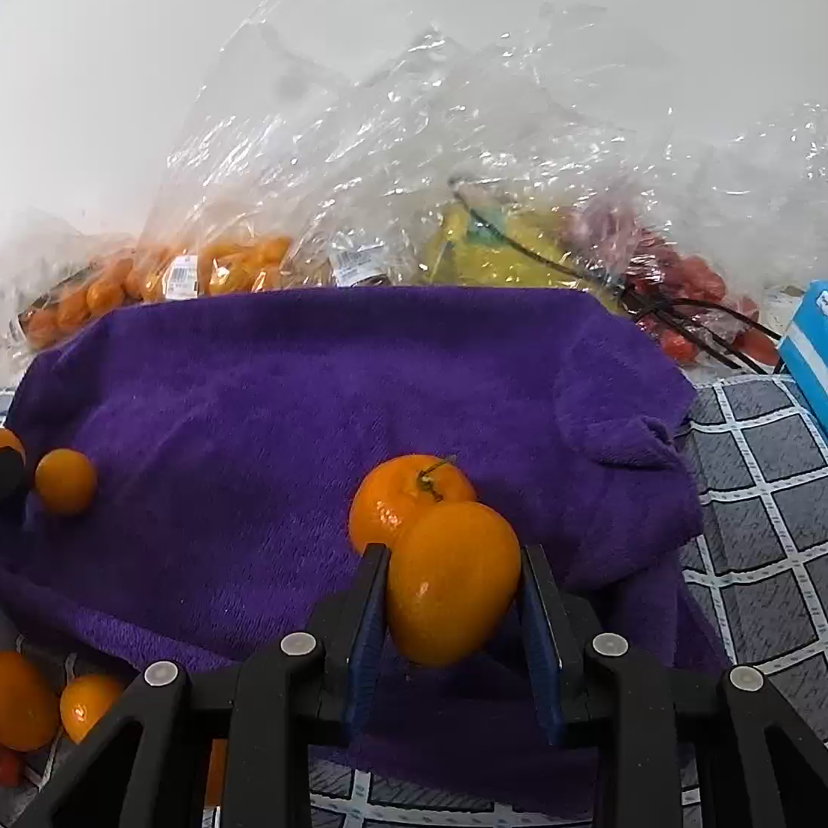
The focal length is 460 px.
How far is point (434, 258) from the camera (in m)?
0.27
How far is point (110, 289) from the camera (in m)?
0.33
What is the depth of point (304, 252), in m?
0.29
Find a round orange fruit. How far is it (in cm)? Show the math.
Pixel: (455, 564)
Endpoints: (392, 553), (503, 613)
Apparent size = √((503 − 392)² + (613 − 553)²) = 126 px
Real size ≈ 3.0 cm
Depth = focal length × real size ÷ apparent size = 460 × 3.0 ÷ 126 = 11.0 cm
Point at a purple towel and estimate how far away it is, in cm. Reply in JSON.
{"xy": [231, 426], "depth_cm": 21.4}
